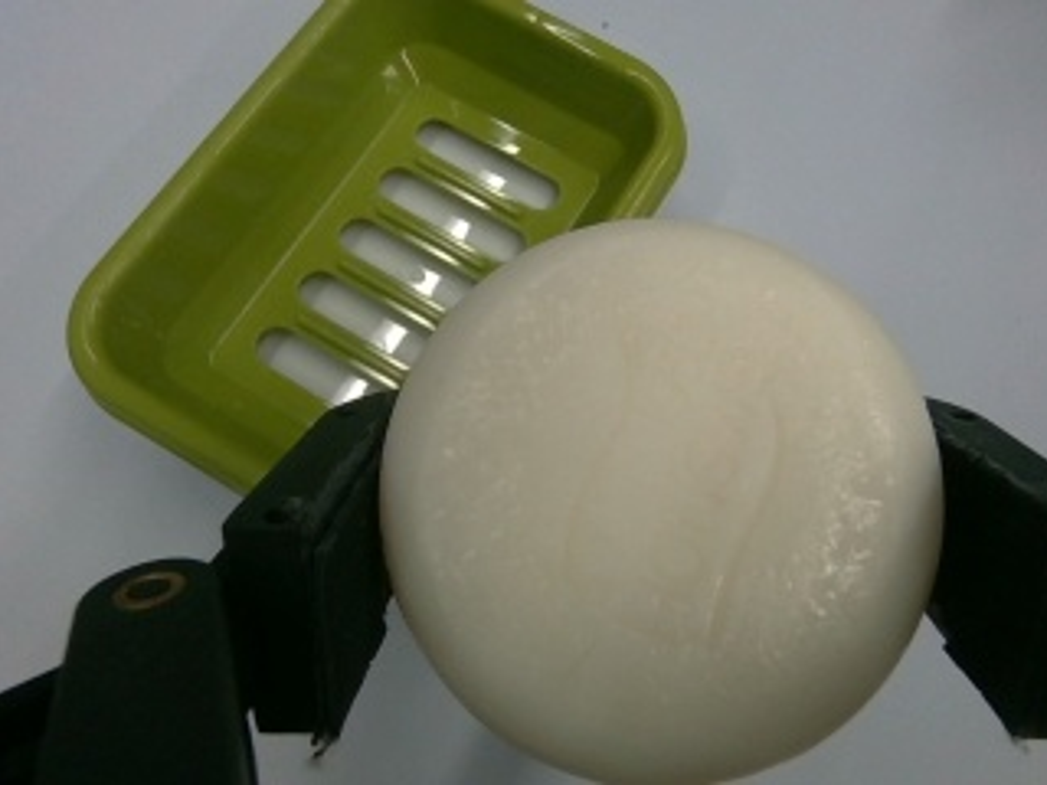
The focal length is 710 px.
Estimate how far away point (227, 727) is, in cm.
5.0
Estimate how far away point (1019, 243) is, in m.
0.207
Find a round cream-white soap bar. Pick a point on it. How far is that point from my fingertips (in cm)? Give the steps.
Where the fingertips would meet: at (643, 440), depth ≈ 11.4 cm
Round cream-white soap bar: at (662, 502), depth ≈ 7.4 cm
Ahead = object depth − fingertip depth = 7.4 − 11.4 = -4.0 cm
Right of the fingertips ≈ -0.1 cm
Down from the fingertips ≈ 0.4 cm
Straight-line distance = √(ahead² + right² + down²) = √((-4.0)² + (-0.1)² + 0.4²) = 4.0 cm
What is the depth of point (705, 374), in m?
0.077
